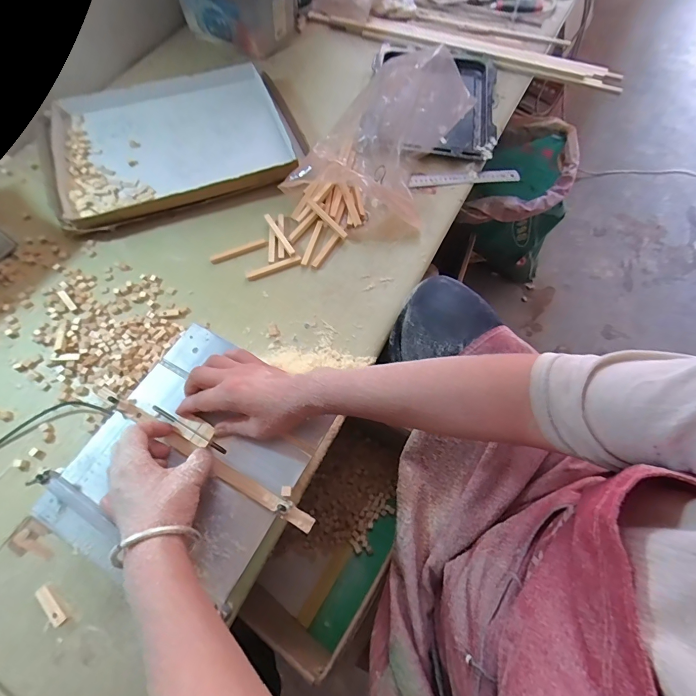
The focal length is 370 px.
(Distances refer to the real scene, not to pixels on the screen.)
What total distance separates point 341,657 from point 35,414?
53.1 cm

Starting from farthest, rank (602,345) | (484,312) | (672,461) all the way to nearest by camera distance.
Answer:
(602,345) → (484,312) → (672,461)

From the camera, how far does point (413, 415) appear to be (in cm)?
36.0

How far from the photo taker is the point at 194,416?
42.6cm

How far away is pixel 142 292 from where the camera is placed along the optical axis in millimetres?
604

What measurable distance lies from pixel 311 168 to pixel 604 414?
0.585 meters

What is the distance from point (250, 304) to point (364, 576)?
1.669 ft

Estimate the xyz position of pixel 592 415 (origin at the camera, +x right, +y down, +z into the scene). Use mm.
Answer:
(179, 49, 274)

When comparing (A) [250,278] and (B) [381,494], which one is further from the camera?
(B) [381,494]

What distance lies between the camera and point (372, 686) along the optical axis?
1.307ft

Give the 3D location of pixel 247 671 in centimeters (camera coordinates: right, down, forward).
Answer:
(-7.3, 23.3, 26.8)

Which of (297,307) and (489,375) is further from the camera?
(297,307)

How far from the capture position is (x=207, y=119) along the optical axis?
2.459ft

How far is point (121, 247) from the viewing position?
2.116ft

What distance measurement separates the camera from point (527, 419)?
0.321m

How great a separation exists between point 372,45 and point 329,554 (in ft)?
3.768

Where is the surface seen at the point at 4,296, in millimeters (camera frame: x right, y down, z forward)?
(-546, -83, 593)

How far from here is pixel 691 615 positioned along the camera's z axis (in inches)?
6.97

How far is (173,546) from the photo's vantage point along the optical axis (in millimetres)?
305

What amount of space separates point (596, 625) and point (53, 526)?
48.1cm

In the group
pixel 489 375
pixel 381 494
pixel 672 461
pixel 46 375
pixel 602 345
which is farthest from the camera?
pixel 602 345

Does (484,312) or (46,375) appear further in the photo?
(46,375)

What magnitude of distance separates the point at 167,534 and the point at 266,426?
124 millimetres
